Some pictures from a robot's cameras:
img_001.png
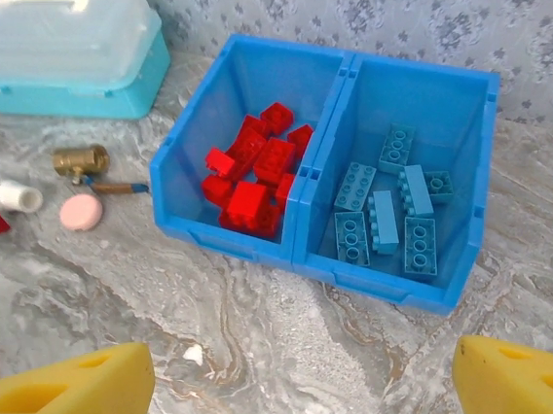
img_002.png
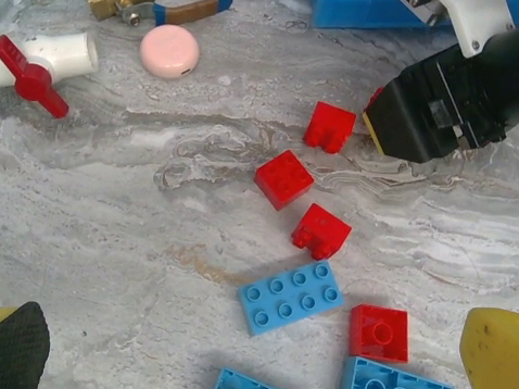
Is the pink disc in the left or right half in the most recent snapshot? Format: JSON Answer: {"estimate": "left"}
